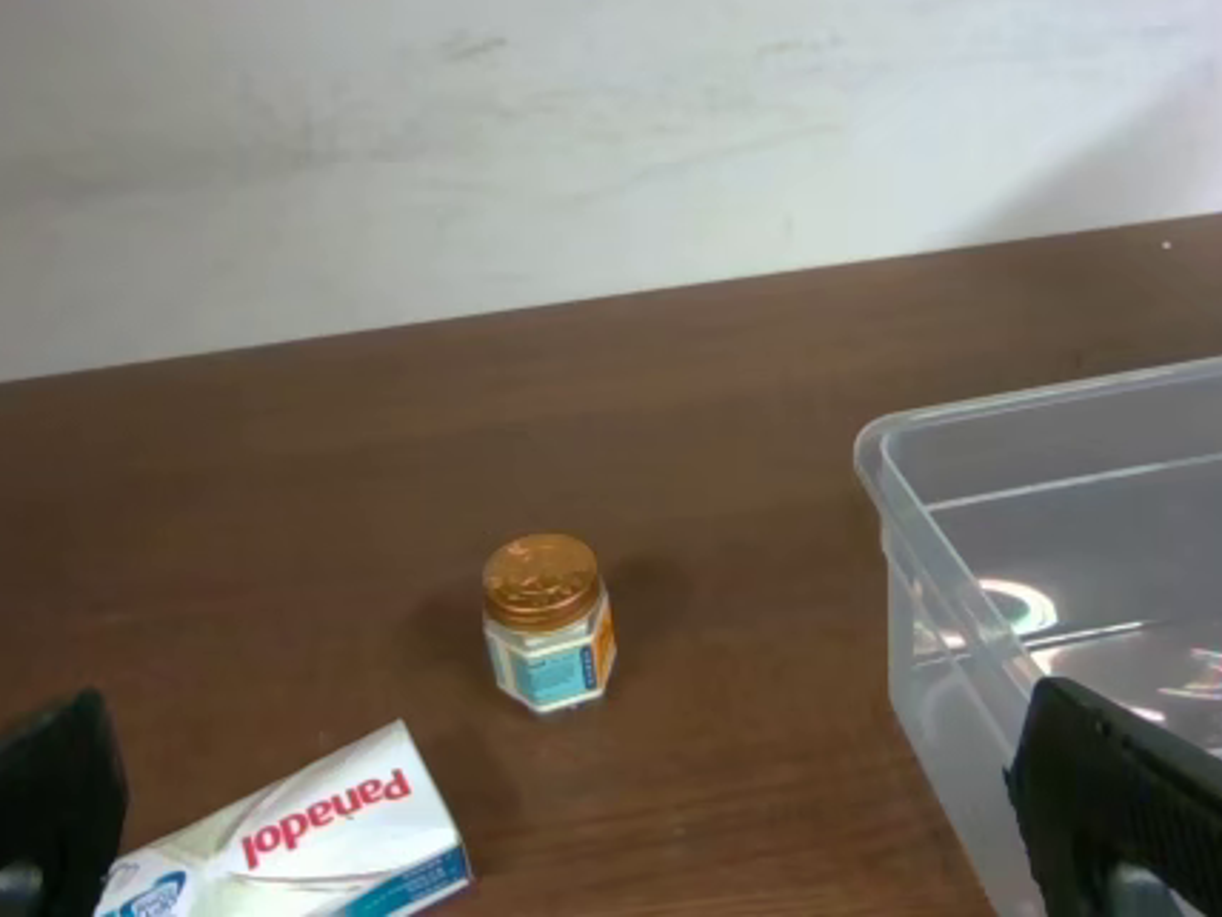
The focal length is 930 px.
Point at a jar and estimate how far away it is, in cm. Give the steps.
Pixel: (552, 644)
Opposite edges: (535, 535), (560, 707)
Size in pixels = √((560 - 535)² + (707 - 535)²) = 174 px
Physical size ≈ 5.9 cm
Distance = focal length · physical size / size in pixels = 930 · 5.9 / 174 = 31.5 cm
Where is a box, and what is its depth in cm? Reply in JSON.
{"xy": [335, 844], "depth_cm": 25.9}
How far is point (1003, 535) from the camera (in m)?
0.290
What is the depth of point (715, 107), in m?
0.588
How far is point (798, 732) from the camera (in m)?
0.302
